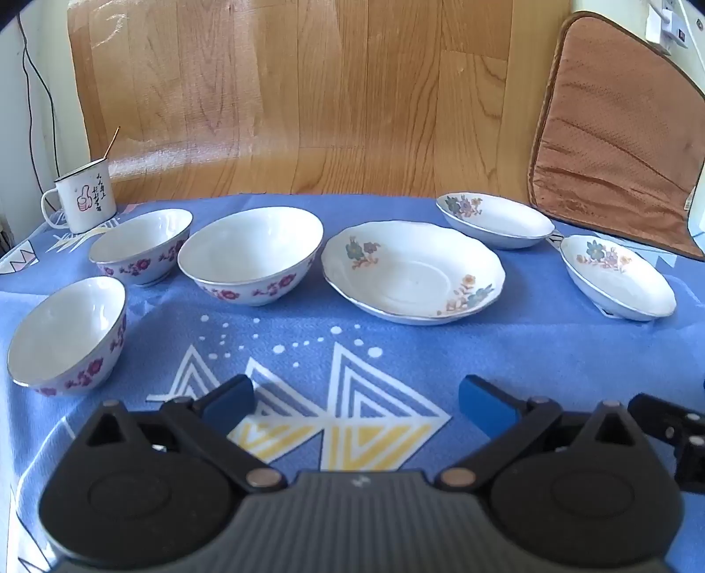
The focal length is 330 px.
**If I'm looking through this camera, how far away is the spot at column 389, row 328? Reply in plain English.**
Estimated at 18.4 cm.

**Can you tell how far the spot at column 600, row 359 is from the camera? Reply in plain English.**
Maybe 15.9 cm.

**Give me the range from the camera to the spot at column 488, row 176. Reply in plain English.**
Somewhere near 39.3 cm.

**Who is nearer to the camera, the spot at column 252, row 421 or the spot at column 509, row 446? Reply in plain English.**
I'd say the spot at column 509, row 446.

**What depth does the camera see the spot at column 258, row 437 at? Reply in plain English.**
Its depth is about 12.9 cm.

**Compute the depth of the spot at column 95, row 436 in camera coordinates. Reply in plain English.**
Estimated at 6.2 cm.

